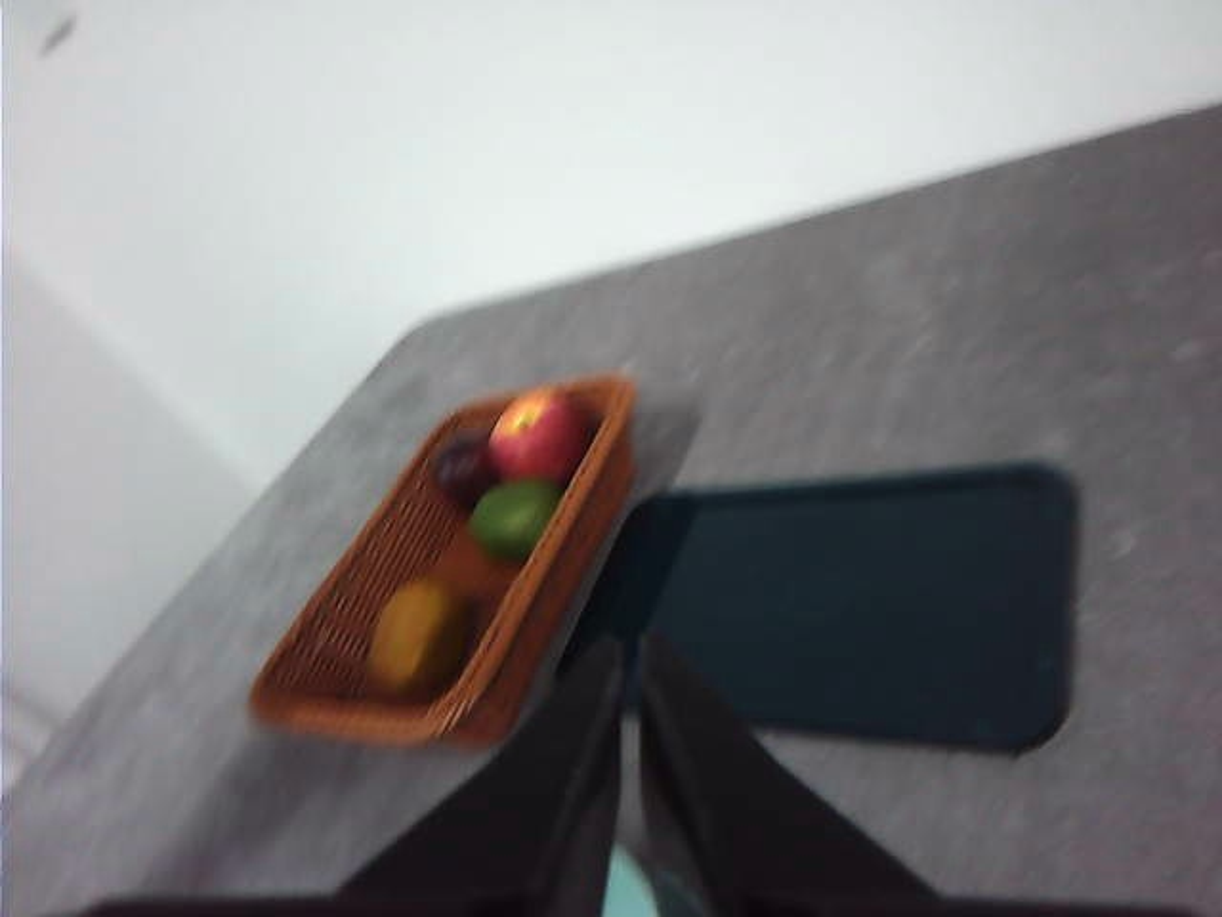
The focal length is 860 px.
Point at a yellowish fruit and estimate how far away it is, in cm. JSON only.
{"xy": [422, 637], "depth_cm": 51.5}
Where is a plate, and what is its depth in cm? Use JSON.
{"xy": [860, 602], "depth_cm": 43.8}
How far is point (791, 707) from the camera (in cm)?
41.2
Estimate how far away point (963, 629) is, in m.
0.399
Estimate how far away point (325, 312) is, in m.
1.154
